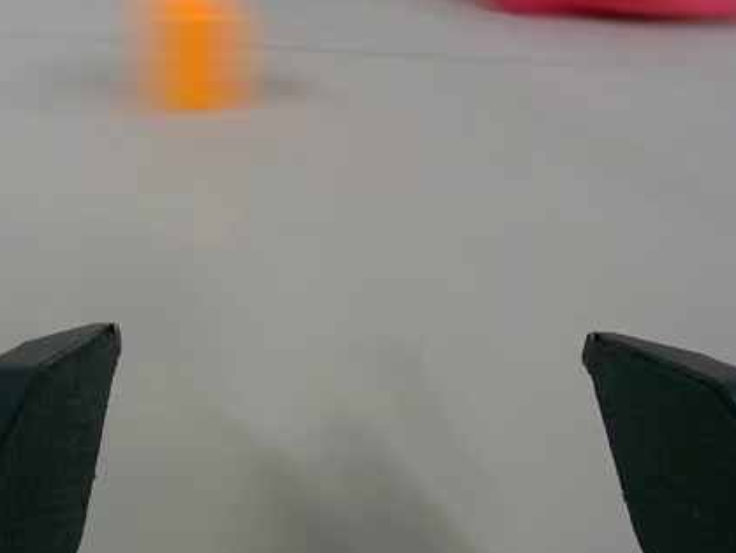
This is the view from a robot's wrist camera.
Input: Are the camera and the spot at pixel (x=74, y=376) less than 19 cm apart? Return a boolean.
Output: True
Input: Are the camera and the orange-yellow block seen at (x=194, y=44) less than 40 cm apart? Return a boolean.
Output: True
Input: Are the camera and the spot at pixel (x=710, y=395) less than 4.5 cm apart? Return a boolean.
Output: False
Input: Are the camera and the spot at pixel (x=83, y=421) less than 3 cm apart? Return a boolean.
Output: False
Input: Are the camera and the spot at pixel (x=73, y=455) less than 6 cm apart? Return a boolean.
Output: False
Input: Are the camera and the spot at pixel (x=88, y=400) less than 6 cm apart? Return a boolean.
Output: False
